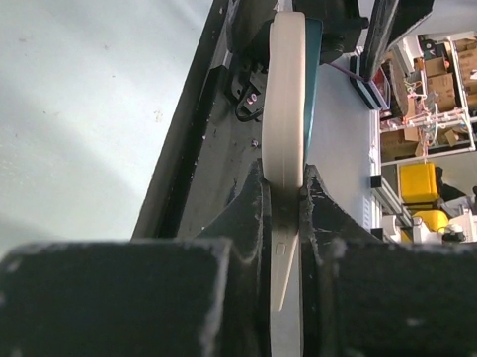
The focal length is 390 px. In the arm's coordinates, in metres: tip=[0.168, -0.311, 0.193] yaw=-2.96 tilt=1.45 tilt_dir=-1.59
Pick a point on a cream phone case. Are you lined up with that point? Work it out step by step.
Cream phone case: pixel (288, 101)
Going straight down, the gripper lands at: (25, 220)
Error right in the image ≈ -0.039 m (measured in the arm's xy plane; from this camera angle, the point appears right of the landing spot)
Error up in the image ≈ 0.004 m
Image right, in the arm's axes = (cos(yaw), sin(yaw)) = (cos(-2.96), sin(-2.96)) = (-0.984, -0.181)
Image up, in the arm's axes = (-sin(yaw), cos(yaw)) = (0.181, -0.984)
Move = error right × image right + error up × image up = -0.039 × (-0.984, -0.181) + 0.004 × (0.181, -0.984) = (0.039, 0.003) m
New position = tip + move = (0.168, -0.311) + (0.039, 0.003) = (0.207, -0.308) m
Distance to move = √(0.039² + 0.003²) = 0.039 m
Lined up (within 0.02 m)? 0.039 ≥ 0.02, so no
